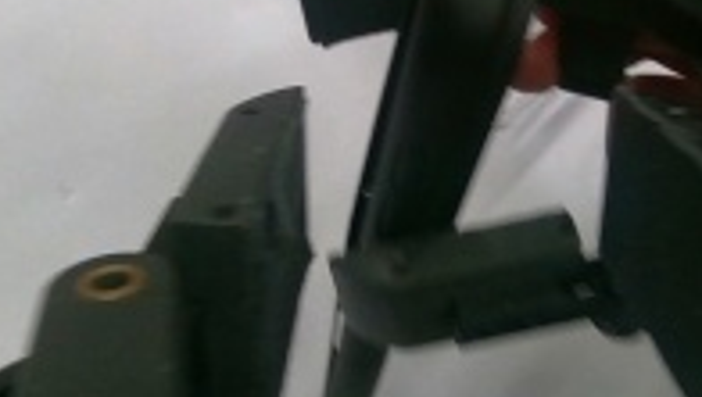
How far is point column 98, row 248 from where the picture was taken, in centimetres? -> 25.8 cm
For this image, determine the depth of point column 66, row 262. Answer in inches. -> 9.9 in
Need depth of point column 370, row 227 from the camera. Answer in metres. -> 0.130 m
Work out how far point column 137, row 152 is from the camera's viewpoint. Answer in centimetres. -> 27.8 cm
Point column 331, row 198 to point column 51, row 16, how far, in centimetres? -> 12.4 cm
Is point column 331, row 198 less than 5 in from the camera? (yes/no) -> no
